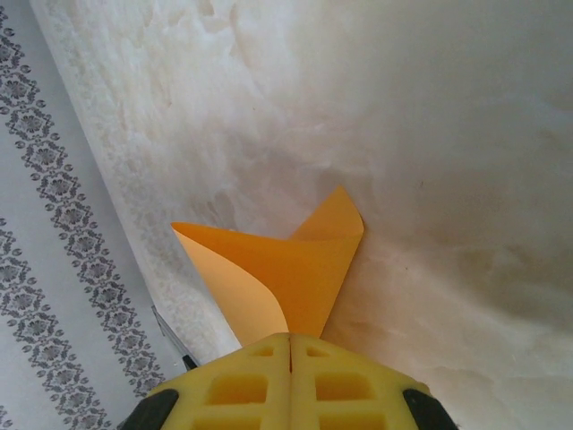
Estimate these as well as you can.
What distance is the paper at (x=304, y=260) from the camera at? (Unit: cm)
Approx. 11.2 cm.
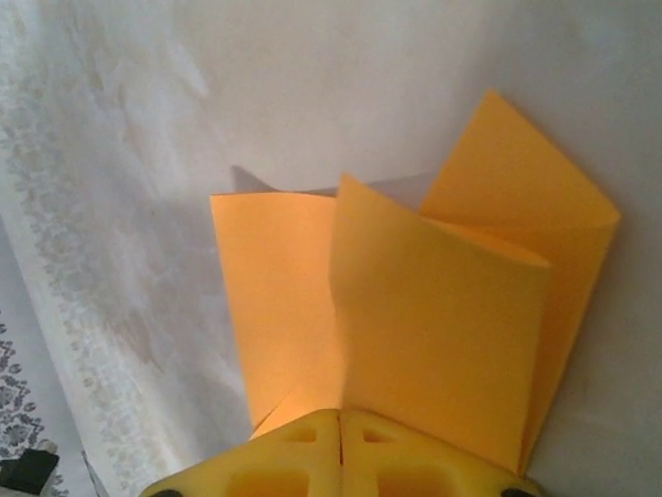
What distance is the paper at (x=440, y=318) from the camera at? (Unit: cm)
Approx. 6.9 cm.
